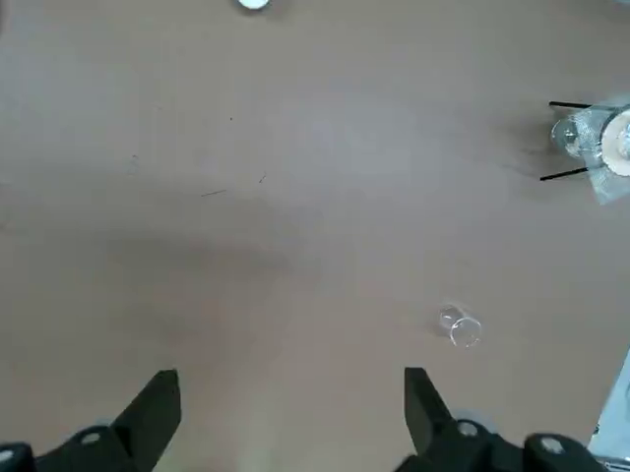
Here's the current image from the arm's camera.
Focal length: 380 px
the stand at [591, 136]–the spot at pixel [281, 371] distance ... 569mm
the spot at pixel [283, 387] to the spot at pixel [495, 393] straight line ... 373mm
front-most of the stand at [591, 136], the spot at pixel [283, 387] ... The stand at [591, 136]
